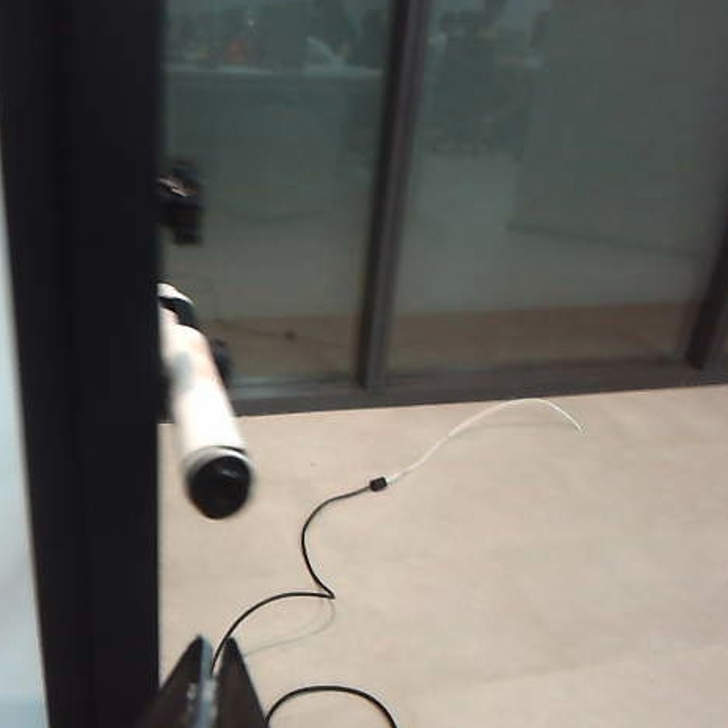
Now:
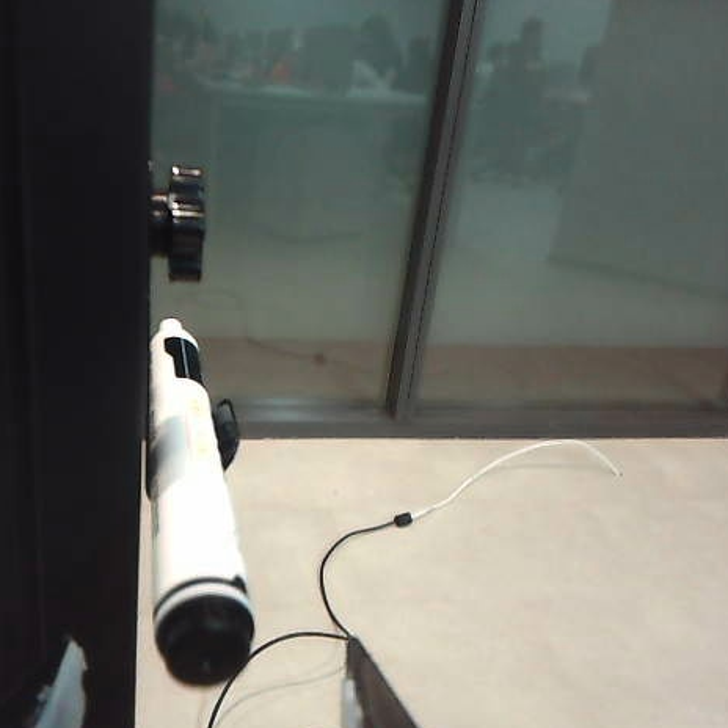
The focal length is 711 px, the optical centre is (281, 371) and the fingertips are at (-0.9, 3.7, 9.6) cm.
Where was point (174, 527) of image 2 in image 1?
[191, 417]
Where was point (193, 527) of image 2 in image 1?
[205, 417]
